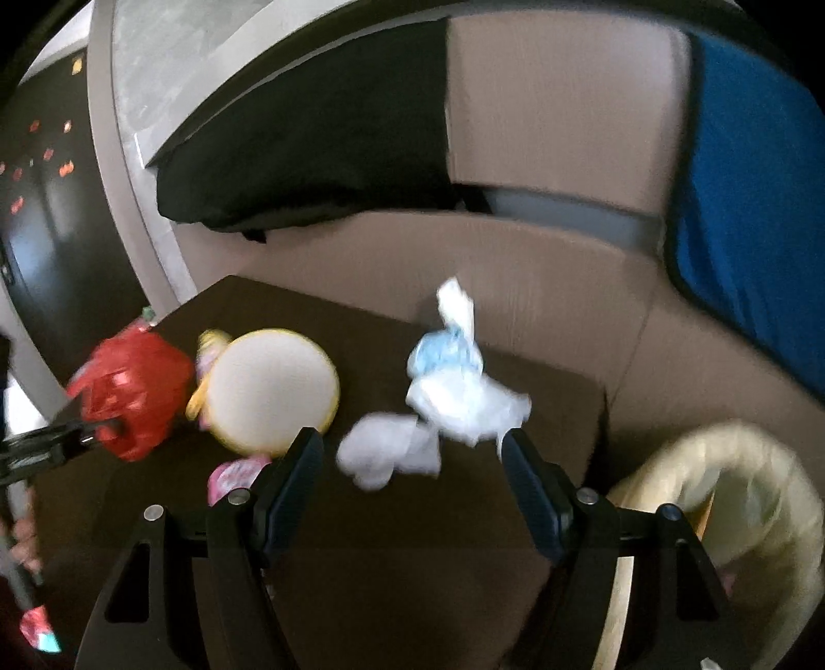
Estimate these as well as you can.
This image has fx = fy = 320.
open gripper how much for the pale plastic bag at (x=382, y=445) in mm? Return JSON.
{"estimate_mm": 38}
Give me the direct distance from the pale plastic bag at (x=382, y=445) to the black garment at (x=348, y=133). I need it in mm. Return JSON.
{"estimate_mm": 225}
Distance of the pale plastic bag at (x=382, y=445) from the lens in mm? Return JSON.
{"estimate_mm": 184}
